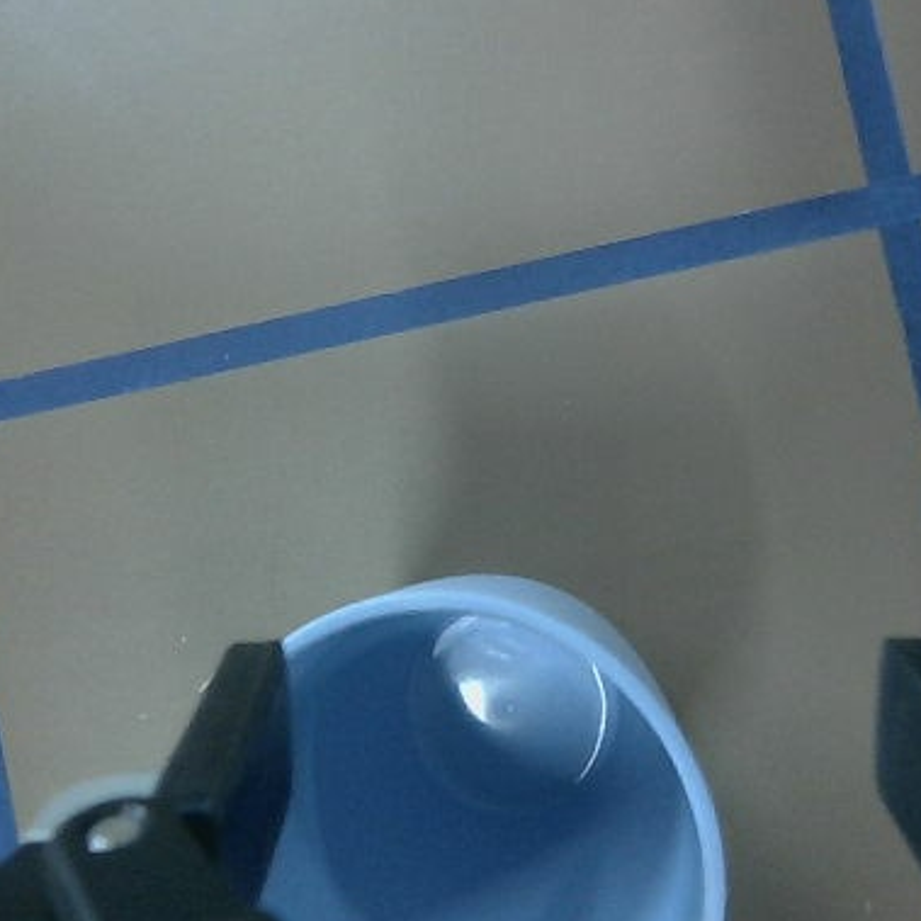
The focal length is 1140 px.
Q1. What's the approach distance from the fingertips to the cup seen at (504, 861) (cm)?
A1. The along-axis distance from the fingertips to the cup seen at (504, 861) works out to 7 cm.

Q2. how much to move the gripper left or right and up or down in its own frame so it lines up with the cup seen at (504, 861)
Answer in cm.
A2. The alignment correction needed for the cup seen at (504, 861) in the tool frame is 1 cm to the left and 7 cm down.

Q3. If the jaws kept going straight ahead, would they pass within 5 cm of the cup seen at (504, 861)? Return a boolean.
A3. false

